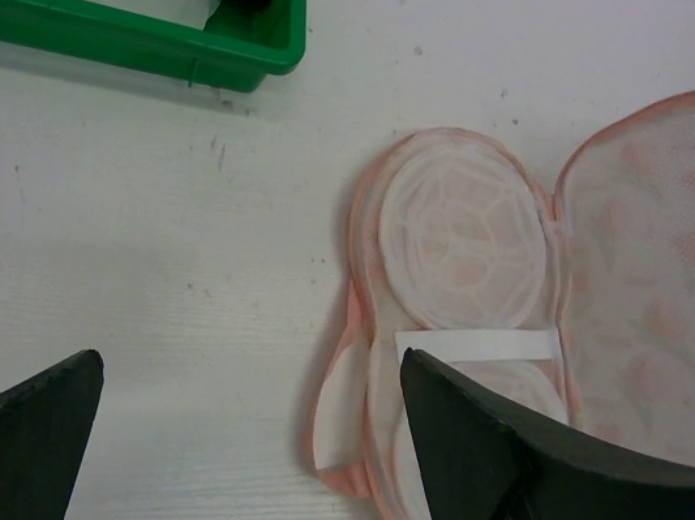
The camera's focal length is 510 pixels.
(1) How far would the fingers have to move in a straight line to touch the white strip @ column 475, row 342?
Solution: about 27.7 centimetres
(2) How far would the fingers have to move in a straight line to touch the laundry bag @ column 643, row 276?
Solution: about 34.9 centimetres
